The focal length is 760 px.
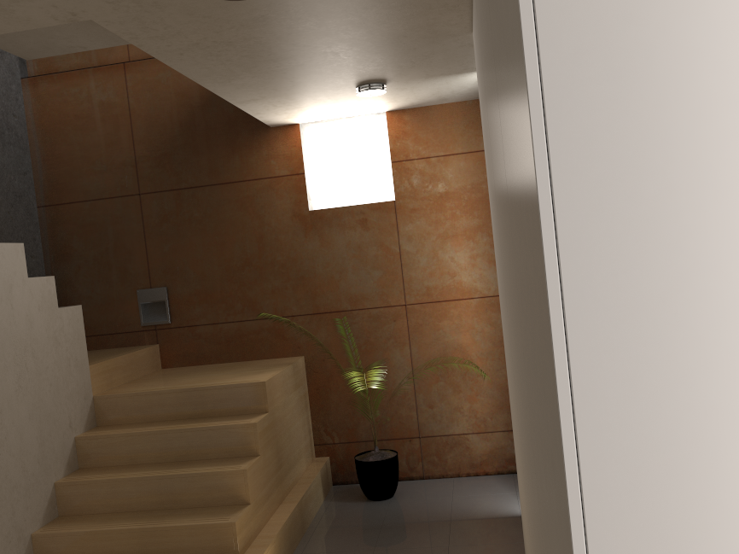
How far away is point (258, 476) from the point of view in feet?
13.0

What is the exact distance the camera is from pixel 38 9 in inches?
103

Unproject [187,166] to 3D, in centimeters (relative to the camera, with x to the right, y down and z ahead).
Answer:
(-128, -78, 533)

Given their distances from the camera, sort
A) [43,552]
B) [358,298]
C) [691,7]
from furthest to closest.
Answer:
[358,298] → [43,552] → [691,7]

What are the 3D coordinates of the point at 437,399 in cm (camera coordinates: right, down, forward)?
(46, 84, 516)

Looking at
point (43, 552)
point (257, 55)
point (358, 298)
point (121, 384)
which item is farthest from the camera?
point (358, 298)

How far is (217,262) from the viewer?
5.33 metres

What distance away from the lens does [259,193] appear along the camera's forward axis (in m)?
5.27

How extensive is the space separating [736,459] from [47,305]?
3738 mm

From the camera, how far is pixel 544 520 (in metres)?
1.73

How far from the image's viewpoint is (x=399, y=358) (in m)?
5.18

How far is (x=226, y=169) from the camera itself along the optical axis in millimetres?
5293

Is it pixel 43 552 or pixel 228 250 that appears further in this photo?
pixel 228 250

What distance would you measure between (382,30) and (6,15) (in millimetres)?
1477

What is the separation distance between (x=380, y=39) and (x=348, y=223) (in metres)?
1.91

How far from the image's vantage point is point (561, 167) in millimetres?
1103

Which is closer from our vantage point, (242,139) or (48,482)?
(48,482)

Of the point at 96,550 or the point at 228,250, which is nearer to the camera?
the point at 96,550

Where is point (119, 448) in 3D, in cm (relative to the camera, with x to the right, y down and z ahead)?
(-138, 95, 415)

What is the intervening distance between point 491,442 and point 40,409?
2844mm

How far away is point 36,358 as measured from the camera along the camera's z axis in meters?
3.90

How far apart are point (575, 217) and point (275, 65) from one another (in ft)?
9.25

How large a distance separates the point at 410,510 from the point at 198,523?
59.0 inches
